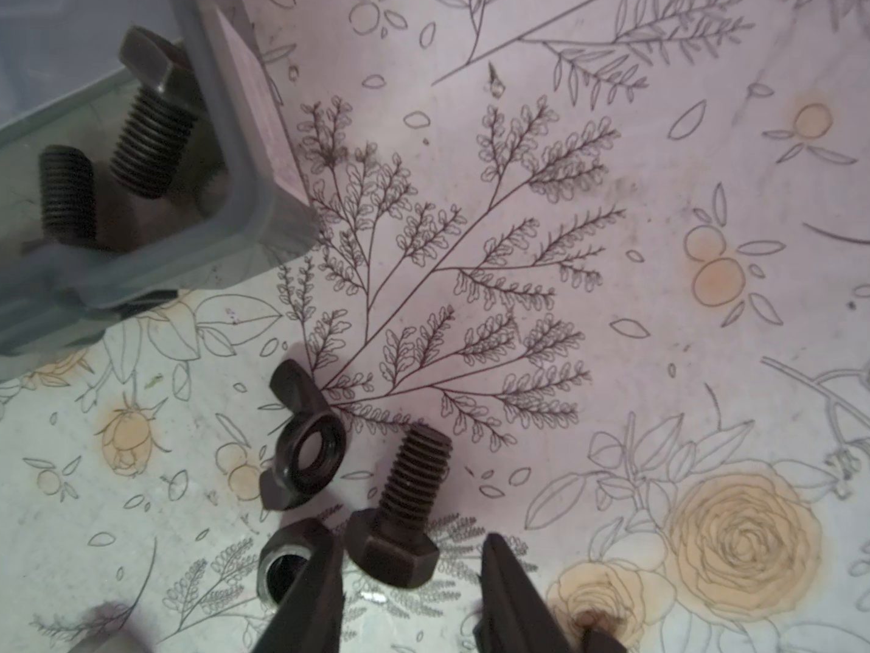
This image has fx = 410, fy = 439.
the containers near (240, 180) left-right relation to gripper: left
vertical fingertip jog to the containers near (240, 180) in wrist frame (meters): up by 0.077
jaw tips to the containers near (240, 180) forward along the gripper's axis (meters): 0.009
